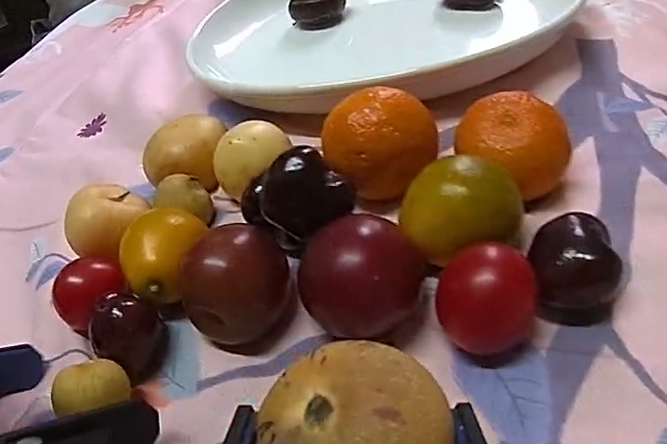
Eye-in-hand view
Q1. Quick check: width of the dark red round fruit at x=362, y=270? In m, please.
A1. ~0.038 m

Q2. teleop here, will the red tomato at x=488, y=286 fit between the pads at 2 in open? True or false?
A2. true

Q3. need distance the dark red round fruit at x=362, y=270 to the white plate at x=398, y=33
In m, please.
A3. ~0.228 m

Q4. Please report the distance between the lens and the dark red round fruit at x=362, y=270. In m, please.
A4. ~0.164 m

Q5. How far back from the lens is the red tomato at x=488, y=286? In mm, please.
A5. ~154 mm

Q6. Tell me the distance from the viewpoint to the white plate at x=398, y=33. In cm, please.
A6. ~33.0 cm

